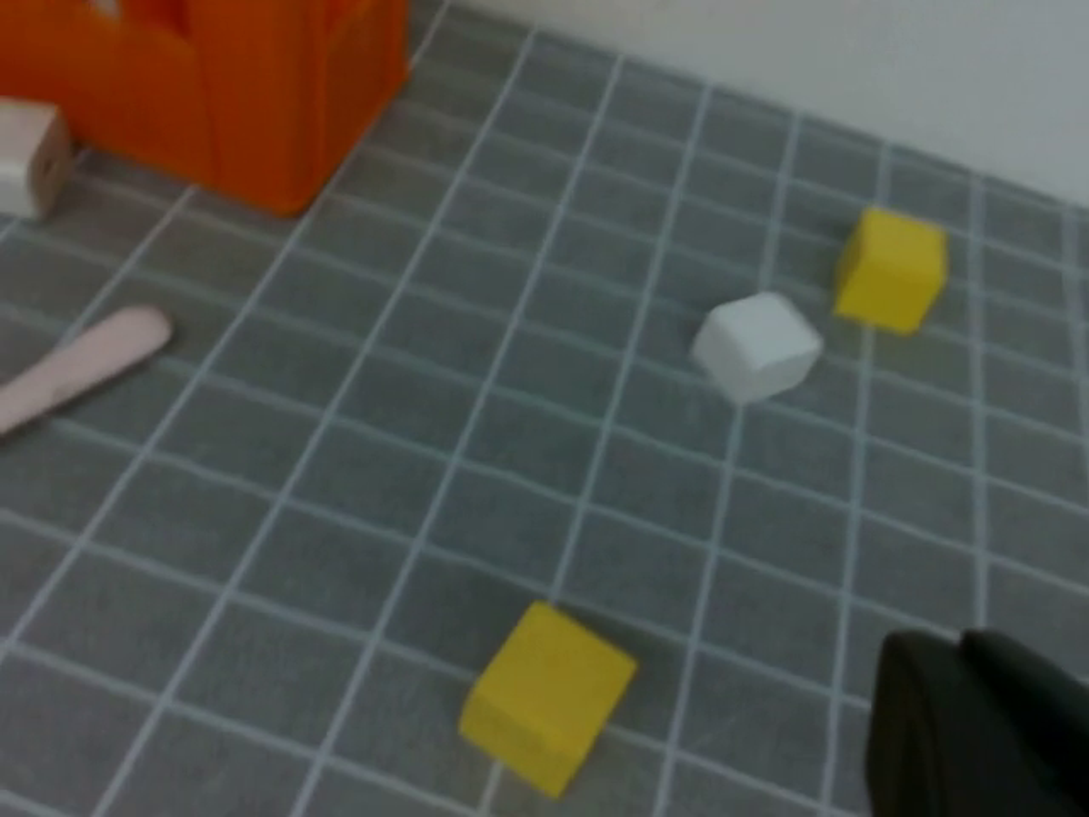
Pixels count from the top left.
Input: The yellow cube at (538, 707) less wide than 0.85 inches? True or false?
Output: false
